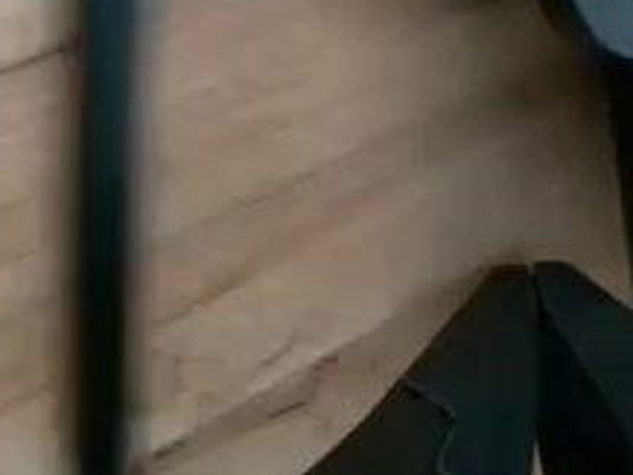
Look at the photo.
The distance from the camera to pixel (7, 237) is 7.9 cm.
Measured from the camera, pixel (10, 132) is 7.6 cm away.
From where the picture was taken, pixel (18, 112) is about 7.6 cm away.
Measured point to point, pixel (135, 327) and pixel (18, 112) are 2.2 cm apart.
